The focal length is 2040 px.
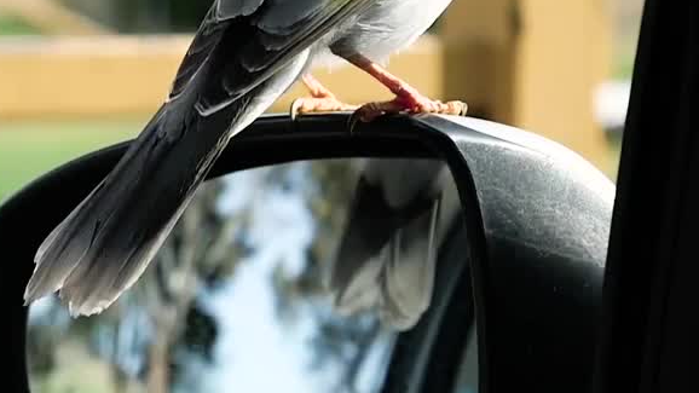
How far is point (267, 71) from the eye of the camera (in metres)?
1.18

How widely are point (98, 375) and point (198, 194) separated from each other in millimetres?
151

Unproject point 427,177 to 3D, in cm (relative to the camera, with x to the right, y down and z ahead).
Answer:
(4, -1, 114)

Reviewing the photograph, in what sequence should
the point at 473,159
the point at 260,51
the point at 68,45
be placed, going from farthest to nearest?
the point at 68,45 > the point at 260,51 > the point at 473,159

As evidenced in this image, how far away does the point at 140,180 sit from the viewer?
3.17 feet

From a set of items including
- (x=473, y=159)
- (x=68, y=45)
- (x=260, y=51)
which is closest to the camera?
(x=473, y=159)

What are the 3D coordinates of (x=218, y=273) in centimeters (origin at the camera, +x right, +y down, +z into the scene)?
(-9, 5, 142)

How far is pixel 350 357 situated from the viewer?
4.10 ft

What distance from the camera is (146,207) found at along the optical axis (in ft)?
3.09

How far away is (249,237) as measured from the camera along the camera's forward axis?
55.3 inches

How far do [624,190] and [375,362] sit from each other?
1.39 feet

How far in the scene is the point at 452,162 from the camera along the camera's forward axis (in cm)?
99

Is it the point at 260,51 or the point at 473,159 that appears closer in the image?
the point at 473,159

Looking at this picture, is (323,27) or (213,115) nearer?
(213,115)

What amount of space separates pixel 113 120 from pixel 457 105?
2.37 m

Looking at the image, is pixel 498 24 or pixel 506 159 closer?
pixel 506 159

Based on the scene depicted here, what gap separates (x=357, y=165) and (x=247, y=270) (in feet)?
0.63

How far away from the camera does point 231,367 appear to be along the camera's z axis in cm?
136

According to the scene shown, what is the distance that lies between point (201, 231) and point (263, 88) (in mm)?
291

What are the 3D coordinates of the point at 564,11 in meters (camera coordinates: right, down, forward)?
(0.33, -0.29, 3.17)

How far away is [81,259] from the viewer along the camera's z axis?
0.90 meters

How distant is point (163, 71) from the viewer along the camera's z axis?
3232mm

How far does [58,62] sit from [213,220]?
1.72m
